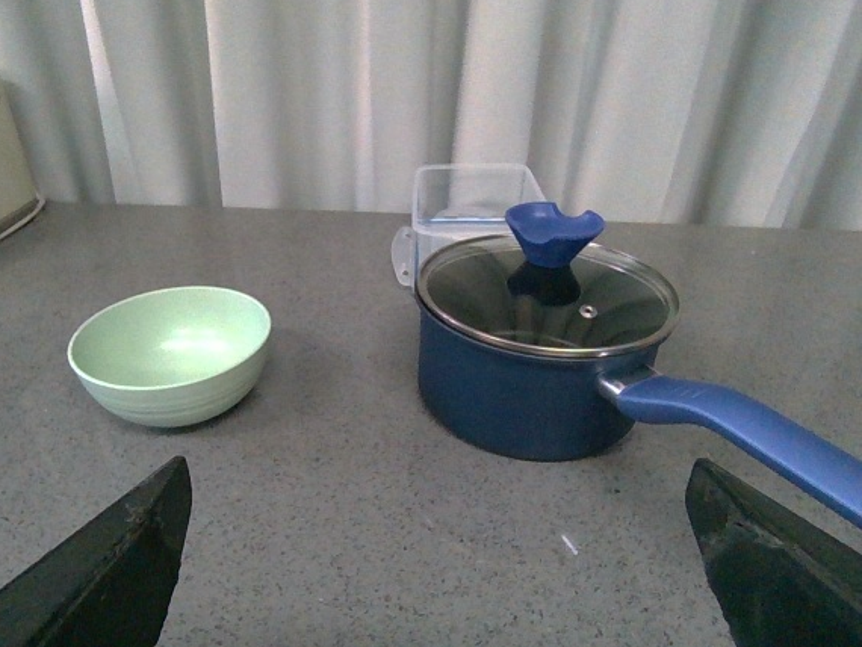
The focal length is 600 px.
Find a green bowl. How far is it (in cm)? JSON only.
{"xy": [168, 357], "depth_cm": 46.0}
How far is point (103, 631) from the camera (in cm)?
7.4
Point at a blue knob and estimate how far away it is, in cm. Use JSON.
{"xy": [551, 236], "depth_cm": 36.2}
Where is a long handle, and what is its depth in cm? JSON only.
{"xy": [652, 398], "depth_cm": 30.3}
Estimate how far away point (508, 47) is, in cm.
65.6
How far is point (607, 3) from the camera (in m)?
0.65
